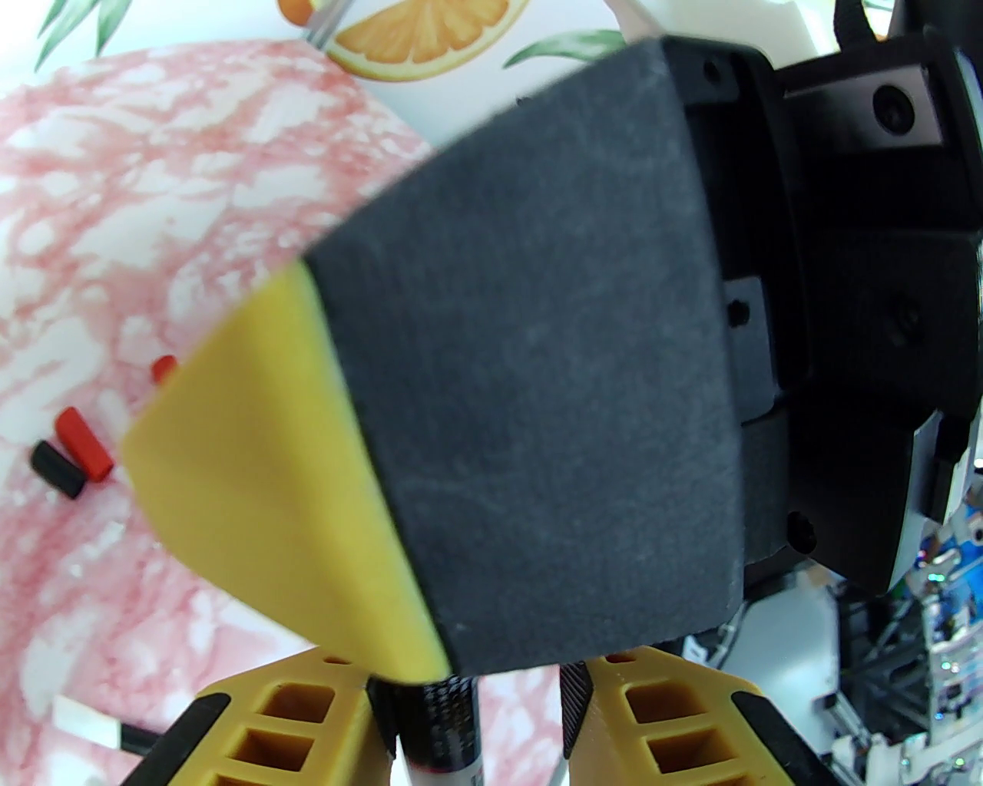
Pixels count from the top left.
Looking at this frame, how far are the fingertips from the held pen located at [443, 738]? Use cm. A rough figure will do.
2
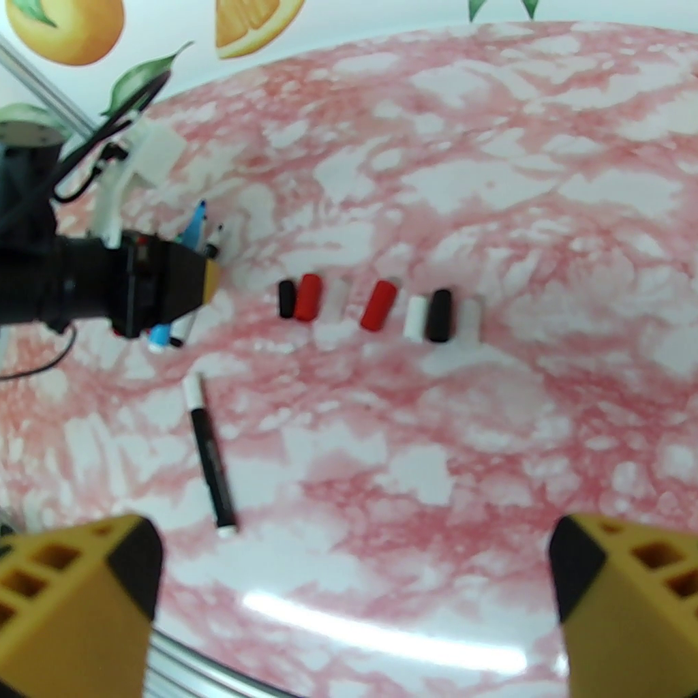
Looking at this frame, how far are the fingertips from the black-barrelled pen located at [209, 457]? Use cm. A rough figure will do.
29
